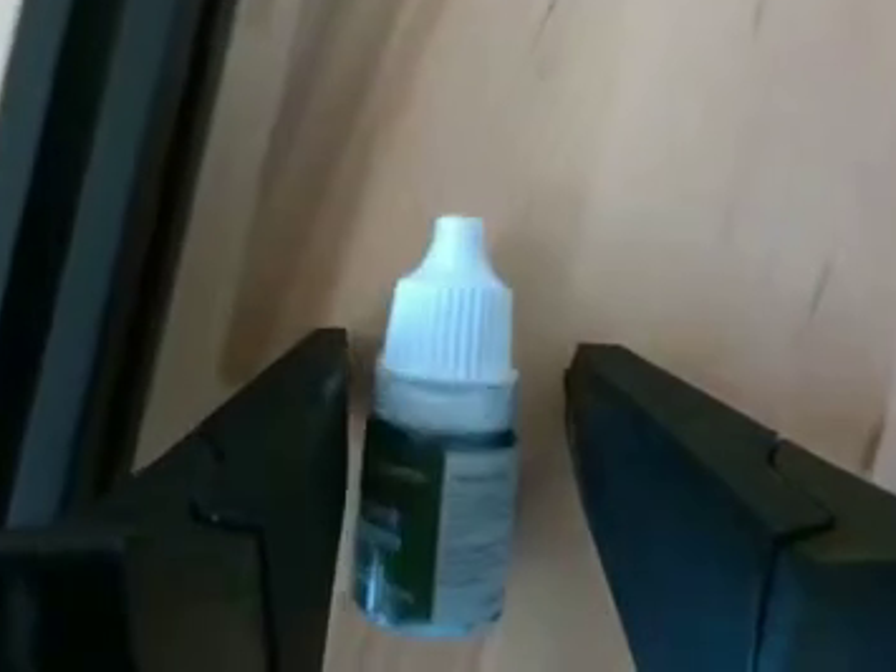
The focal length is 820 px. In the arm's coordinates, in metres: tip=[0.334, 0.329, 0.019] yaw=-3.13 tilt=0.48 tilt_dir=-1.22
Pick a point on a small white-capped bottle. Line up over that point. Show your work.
Small white-capped bottle: pixel (437, 425)
Spot straight below the gripper: (468, 371)
Error right in the picture ≈ -0.001 m
Error up in the picture ≈ -0.004 m
Picture right, in the arm's axes = (cos(yaw), sin(yaw)) = (cos(-3.13), sin(-3.13)) = (-1.000, -0.012)
Picture up, in the arm's axes = (-sin(yaw), cos(yaw)) = (0.012, -1.000)
Move = error right · picture right + error up · picture up = -0.001 · (-1.000, -0.012) + (-0.004) · (0.012, -1.000) = (0.001, 0.004) m
Target = tip + move = (0.334, 0.329) + (0.001, 0.004) = (0.335, 0.333) m
Distance to move = √(0.001² + 0.004²) = 0.004 m
Lined up before the move (within 0.02 m)? 0.004 < 0.02, so yes
